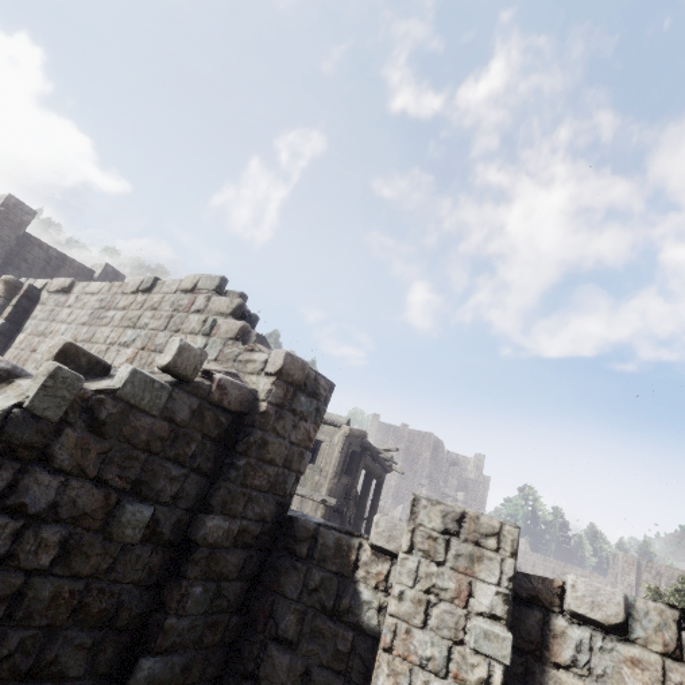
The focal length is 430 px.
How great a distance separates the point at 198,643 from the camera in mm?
5286

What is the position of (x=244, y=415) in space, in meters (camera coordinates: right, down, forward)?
(-1.29, 0.98, 5.92)

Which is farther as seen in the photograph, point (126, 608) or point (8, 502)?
point (126, 608)

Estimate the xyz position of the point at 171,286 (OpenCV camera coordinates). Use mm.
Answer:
(-3446, -1145, 8970)

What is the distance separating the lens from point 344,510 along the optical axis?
16.4 meters

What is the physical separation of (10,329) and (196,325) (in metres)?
7.08

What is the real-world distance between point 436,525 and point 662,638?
8.31 feet

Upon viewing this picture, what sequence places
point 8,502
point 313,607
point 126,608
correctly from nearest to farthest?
1. point 8,502
2. point 126,608
3. point 313,607

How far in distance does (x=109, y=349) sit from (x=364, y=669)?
715cm

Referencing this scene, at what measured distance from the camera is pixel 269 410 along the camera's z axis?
19.3 feet

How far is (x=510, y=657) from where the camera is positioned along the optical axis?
14.8 feet

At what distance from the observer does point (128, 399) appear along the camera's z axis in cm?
467

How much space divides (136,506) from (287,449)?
203 centimetres

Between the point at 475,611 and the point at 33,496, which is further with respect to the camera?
the point at 475,611

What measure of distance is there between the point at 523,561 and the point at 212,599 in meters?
49.9

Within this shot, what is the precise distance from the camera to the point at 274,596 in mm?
5840

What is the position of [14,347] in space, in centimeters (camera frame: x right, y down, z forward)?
(-822, 11, 1137)

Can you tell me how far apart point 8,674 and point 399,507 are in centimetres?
4736

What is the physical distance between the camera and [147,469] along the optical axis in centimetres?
492

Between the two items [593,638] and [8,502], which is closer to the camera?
[8,502]

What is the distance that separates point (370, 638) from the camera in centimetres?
531

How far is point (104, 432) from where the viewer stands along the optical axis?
14.9ft

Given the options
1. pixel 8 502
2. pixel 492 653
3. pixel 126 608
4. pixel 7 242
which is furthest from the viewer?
pixel 7 242
